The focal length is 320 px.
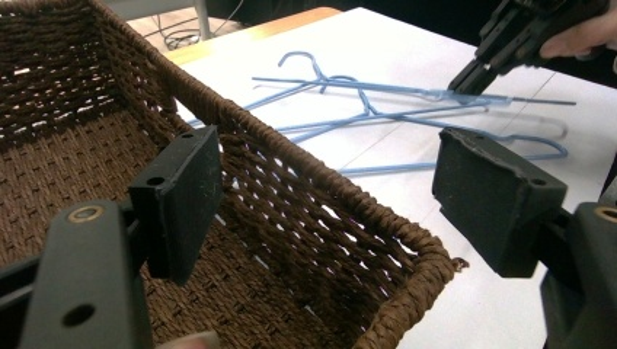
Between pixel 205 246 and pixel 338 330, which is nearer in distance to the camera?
pixel 338 330

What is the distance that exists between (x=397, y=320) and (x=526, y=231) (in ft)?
0.14

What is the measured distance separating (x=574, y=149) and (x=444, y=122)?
0.481ft

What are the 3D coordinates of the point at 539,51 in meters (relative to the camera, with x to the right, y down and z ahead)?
(0.201, -0.108, 0.273)

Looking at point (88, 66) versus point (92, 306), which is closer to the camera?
point (92, 306)

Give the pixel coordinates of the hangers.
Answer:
[379, 115]

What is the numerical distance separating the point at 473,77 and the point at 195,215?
0.32 metres

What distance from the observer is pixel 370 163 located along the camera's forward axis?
326mm

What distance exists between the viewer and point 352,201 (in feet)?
0.44

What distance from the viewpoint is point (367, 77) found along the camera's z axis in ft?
1.50

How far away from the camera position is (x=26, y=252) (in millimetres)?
228

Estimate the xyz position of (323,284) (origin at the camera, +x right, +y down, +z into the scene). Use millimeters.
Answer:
(9, 63, 180)

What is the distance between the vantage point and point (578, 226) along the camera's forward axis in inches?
2.63

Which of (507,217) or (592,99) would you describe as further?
(592,99)

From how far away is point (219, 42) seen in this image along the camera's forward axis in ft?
1.85

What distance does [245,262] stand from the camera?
0.763 ft

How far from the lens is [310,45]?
52.5 centimetres

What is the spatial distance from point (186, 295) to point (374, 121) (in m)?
0.28
